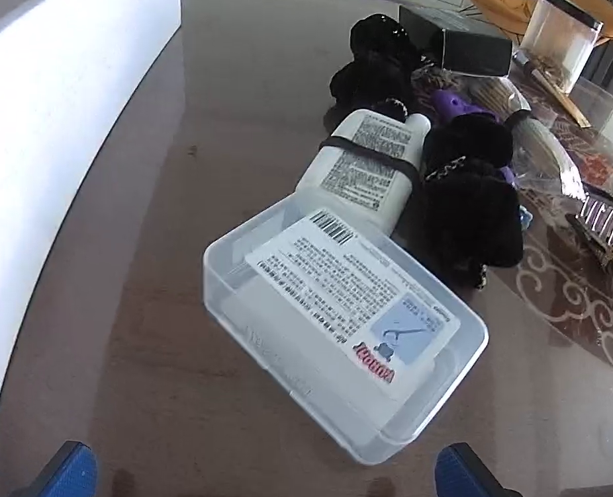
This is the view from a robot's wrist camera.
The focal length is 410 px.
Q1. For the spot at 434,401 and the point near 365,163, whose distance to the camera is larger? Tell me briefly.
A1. It's the point near 365,163.

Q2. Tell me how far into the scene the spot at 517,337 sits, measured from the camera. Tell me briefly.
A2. It's roughly 169 millimeters from the lens.

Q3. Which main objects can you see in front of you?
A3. clear plastic box, white bottle, black fuzzy items, black box, clear jar

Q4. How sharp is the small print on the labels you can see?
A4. soft and hard to read

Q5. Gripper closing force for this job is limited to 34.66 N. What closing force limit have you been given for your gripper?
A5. 34.66 N

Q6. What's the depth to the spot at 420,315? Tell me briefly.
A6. Roughly 145 millimeters.

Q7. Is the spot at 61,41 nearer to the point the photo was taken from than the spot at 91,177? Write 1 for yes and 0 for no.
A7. 1

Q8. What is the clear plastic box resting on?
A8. a brown tabletop

